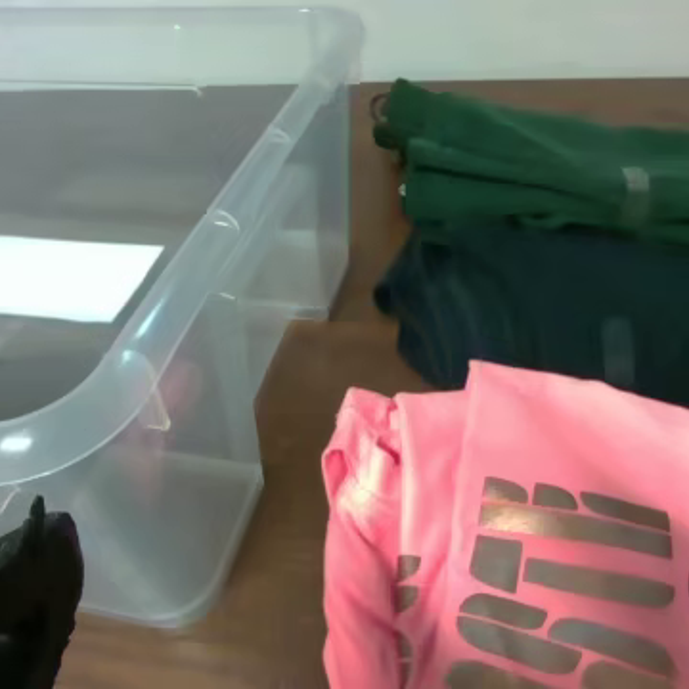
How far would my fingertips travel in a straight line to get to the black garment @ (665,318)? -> 9.2 inches.
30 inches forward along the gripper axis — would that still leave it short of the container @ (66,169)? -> No.
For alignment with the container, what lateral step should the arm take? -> Left 8.1 inches.
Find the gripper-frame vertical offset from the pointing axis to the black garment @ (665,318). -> Down 1.5 inches.
